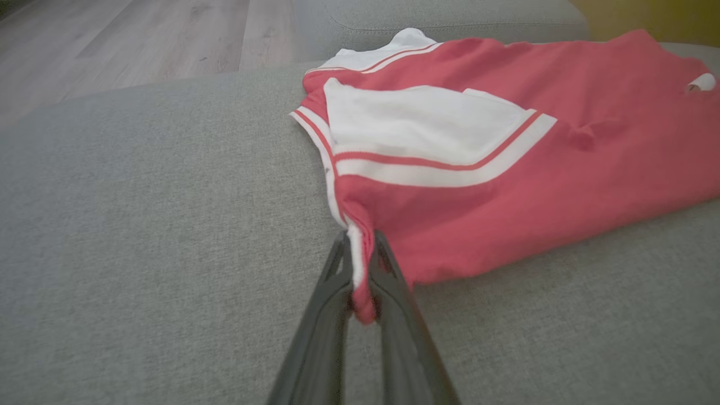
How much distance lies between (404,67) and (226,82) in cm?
16.7

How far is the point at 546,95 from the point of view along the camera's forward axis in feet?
0.647

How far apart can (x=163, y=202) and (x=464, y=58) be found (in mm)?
243

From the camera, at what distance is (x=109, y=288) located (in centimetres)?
13.0

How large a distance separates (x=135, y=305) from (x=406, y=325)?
132 millimetres

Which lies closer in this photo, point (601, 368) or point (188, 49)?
point (601, 368)

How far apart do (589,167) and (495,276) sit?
0.086 meters

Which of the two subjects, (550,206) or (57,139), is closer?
(550,206)

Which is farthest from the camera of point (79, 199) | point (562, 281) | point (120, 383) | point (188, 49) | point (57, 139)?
point (188, 49)

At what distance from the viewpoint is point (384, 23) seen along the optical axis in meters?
0.447

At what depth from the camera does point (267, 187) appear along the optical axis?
0.543 feet

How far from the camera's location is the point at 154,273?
0.439 feet

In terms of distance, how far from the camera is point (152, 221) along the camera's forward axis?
152 millimetres

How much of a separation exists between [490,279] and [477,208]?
0.035 m

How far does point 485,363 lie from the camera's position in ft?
0.368

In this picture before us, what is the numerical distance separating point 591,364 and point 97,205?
273 millimetres

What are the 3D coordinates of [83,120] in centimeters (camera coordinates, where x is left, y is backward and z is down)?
(24.0, -22.6, -8.2)

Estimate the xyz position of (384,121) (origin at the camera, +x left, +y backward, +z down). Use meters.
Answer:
(-0.015, -0.164, -0.055)

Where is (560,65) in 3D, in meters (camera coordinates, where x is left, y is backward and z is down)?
(-0.162, -0.215, -0.121)

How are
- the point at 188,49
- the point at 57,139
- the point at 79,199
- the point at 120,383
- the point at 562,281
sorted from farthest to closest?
the point at 188,49 → the point at 57,139 → the point at 79,199 → the point at 562,281 → the point at 120,383

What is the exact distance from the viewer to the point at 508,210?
132mm

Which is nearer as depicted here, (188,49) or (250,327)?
(250,327)

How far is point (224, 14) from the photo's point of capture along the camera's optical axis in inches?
55.29
